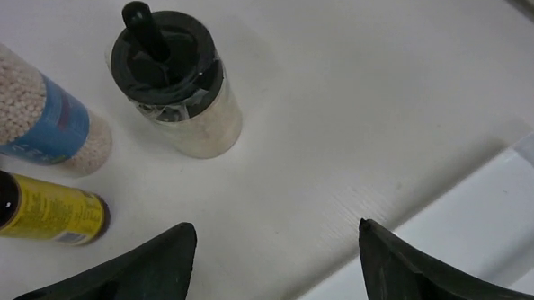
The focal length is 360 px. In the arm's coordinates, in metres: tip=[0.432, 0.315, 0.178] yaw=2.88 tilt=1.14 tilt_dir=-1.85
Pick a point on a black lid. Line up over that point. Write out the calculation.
Black lid: at (164, 81)
Going straight down, the gripper lands at: (279, 253)
Offset right in the image: about -0.063 m
Offset up in the image: about 0.088 m
Image right, in the arm's axes = (cos(yaw), sin(yaw)) = (cos(2.88), sin(2.88)) = (-0.966, 0.259)
Image up, in the arm's axes = (-sin(yaw), cos(yaw)) = (-0.259, -0.966)
Move = offset right * image right + offset up * image up = -0.063 * (-0.966, 0.259) + 0.088 * (-0.259, -0.966) = (0.038, -0.101) m
New position = tip + move = (0.432, 0.315) + (0.038, -0.101) = (0.470, 0.214) m
Distance to move = sqrt(0.038^2 + (-0.101)^2) = 0.108 m
Already lined up (within 0.02 m)? 0.108 >= 0.02, so no
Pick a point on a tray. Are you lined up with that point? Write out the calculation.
Tray: at (502, 225)
Going straight down, the gripper lands at: (279, 253)
Offset right in the image: about 0.181 m
Offset up in the image: about 0.019 m
Image right, in the arm's axes = (cos(yaw), sin(yaw)) = (cos(2.88), sin(2.88)) = (-0.966, 0.259)
Image up, in the arm's axes = (-sin(yaw), cos(yaw)) = (-0.259, -0.966)
Move = offset right * image right + offset up * image up = 0.181 * (-0.966, 0.259) + 0.019 * (-0.259, -0.966) = (-0.180, 0.029) m
New position = tip + move = (0.432, 0.315) + (-0.180, 0.029) = (0.252, 0.344) m
Distance to move = sqrt((-0.180)^2 + 0.029^2) = 0.182 m
Lined up (within 0.02 m)? 0.182 >= 0.02, so no
